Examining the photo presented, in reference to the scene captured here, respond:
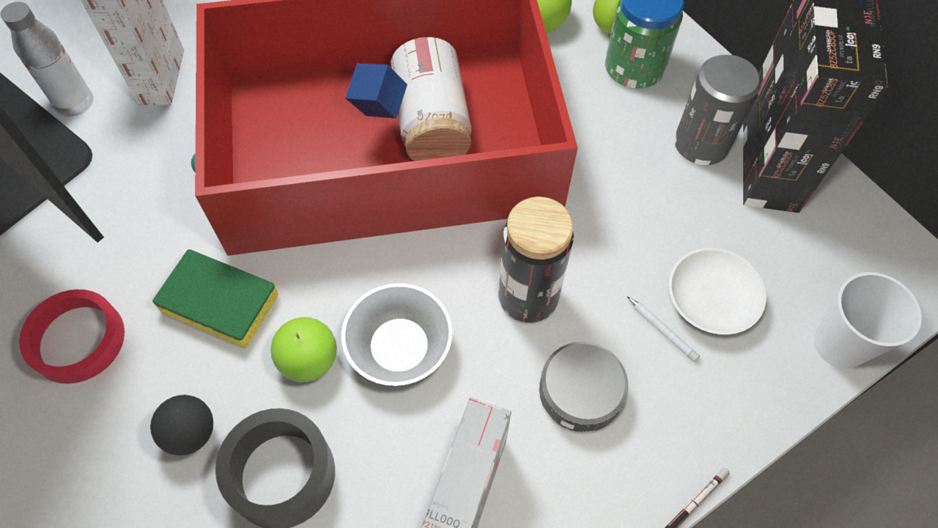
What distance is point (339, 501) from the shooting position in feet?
2.44

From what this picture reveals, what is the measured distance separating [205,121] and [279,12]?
17.6 cm

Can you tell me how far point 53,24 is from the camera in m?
1.03

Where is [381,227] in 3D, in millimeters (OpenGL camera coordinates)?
(-97, 40, -869)

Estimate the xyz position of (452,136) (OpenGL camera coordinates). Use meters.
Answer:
(-0.018, 0.142, -0.873)

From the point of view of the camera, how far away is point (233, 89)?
3.207ft

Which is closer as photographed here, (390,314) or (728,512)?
(390,314)

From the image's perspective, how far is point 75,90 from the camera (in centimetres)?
93.5

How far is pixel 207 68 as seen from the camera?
2.804 feet

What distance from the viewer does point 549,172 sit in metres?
0.83

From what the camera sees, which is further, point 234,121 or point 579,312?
point 234,121

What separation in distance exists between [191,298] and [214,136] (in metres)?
0.18

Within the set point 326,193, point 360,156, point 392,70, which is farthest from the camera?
point 360,156

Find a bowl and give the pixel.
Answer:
[717, 290]

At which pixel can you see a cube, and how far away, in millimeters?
[377, 90], 851 millimeters

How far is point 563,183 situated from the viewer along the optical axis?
0.85 meters

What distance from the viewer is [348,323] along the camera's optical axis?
0.80 meters

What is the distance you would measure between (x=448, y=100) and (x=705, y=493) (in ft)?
1.59

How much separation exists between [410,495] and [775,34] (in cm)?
82.3
